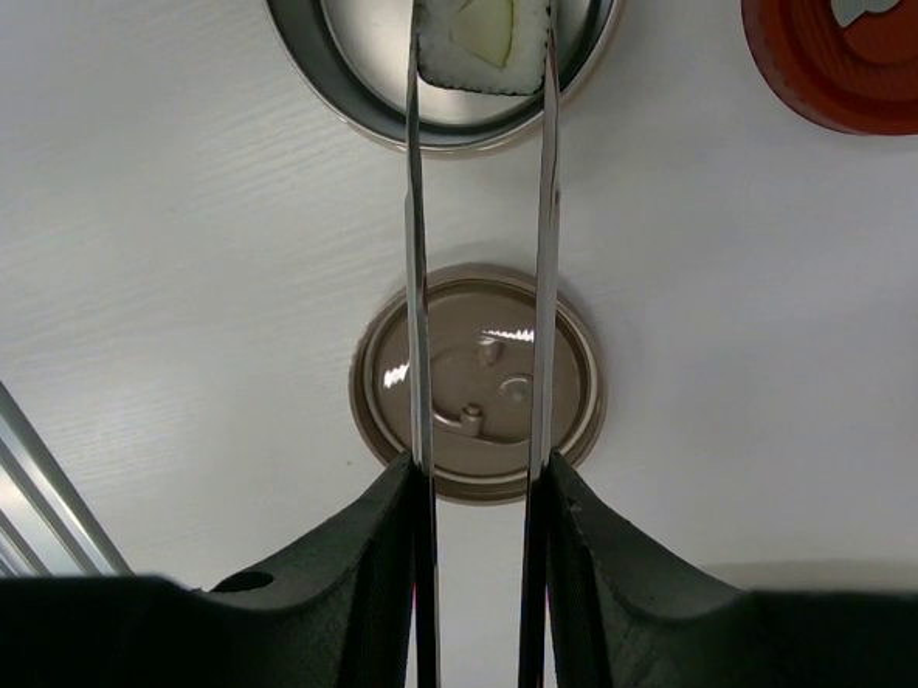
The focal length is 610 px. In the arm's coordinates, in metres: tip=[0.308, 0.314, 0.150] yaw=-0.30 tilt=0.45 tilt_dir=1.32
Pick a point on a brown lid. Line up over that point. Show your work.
Brown lid: pixel (481, 306)
Spot straight below the gripper: (490, 303)
Offset right in the picture ≈ -0.004 m
Offset up in the picture ≈ -0.001 m
Picture right, in the arm's axes = (cos(yaw), sin(yaw)) = (cos(-0.30), sin(-0.30)) = (0.955, -0.296)
Picture up, in the arm's axes = (-sin(yaw), cos(yaw)) = (0.296, 0.955)
Move = offset right × picture right + offset up × picture up = -0.004 × (0.955, -0.296) + (-0.001) × (0.296, 0.955) = (-0.004, 0.000) m
New position = tip + move = (0.308, 0.314) + (-0.004, 0.000) = (0.304, 0.314) m
Length of the move = √((-0.004)² + 0.000²) = 0.004 m
Lined up before the move (within 0.02 m)? 0.004 < 0.02, so yes
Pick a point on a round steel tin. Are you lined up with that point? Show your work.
Round steel tin: pixel (349, 45)
Spot straight below the gripper: (490, 303)
Offset right in the picture ≈ -0.055 m
Offset up in the picture ≈ 0.099 m
Picture right, in the arm's axes = (cos(yaw), sin(yaw)) = (cos(-0.30), sin(-0.30)) = (0.955, -0.296)
Picture up, in the arm's axes = (-sin(yaw), cos(yaw)) = (0.296, 0.955)
Move = offset right × picture right + offset up × picture up = -0.055 × (0.955, -0.296) + 0.099 × (0.296, 0.955) = (-0.023, 0.111) m
New position = tip + move = (0.308, 0.314) + (-0.023, 0.111) = (0.285, 0.425) m
Length of the move = √((-0.023)² + 0.111²) = 0.113 m
Lined up (within 0.02 m)? 0.113 ≥ 0.02, so no
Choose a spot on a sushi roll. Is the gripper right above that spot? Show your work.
Sushi roll: pixel (476, 45)
Spot straight below the gripper: (490, 303)
Offset right in the picture ≈ -0.005 m
Offset up in the picture ≈ 0.096 m
Picture right, in the arm's axes = (cos(yaw), sin(yaw)) = (cos(-0.30), sin(-0.30)) = (0.955, -0.296)
Picture up, in the arm's axes = (-sin(yaw), cos(yaw)) = (0.296, 0.955)
Move = offset right × picture right + offset up × picture up = -0.005 × (0.955, -0.296) + 0.096 × (0.296, 0.955) = (0.024, 0.093) m
New position = tip + move = (0.308, 0.314) + (0.024, 0.093) = (0.332, 0.407) m
Length of the move = √(0.024² + 0.093²) = 0.096 m
Lined up (within 0.02 m)? 0.096 ≥ 0.02, so no
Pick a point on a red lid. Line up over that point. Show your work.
Red lid: pixel (859, 65)
Spot straight below the gripper: (490, 303)
Offset right in the picture ≈ 0.130 m
Offset up in the picture ≈ 0.095 m
Picture right, in the arm's axes = (cos(yaw), sin(yaw)) = (cos(-0.30), sin(-0.30)) = (0.955, -0.296)
Picture up, in the arm's axes = (-sin(yaw), cos(yaw)) = (0.296, 0.955)
Move = offset right × picture right + offset up × picture up = 0.130 × (0.955, -0.296) + 0.095 × (0.296, 0.955) = (0.152, 0.052) m
New position = tip + move = (0.308, 0.314) + (0.152, 0.052) = (0.460, 0.366) m
Length of the move = √(0.152² + 0.052²) = 0.161 m
Lined up before the move (within 0.02 m)? 0.161 ≥ 0.02, so no
